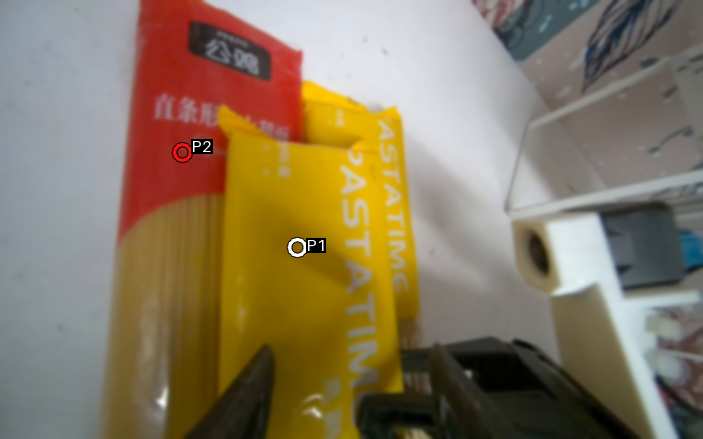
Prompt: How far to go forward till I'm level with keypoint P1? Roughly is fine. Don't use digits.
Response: three centimetres

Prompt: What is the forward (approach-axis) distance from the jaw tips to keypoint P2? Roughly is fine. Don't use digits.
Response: five centimetres

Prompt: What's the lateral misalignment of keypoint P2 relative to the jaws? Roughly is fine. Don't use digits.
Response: seven centimetres to the left

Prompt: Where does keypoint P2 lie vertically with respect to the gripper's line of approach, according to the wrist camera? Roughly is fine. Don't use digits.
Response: six centimetres up

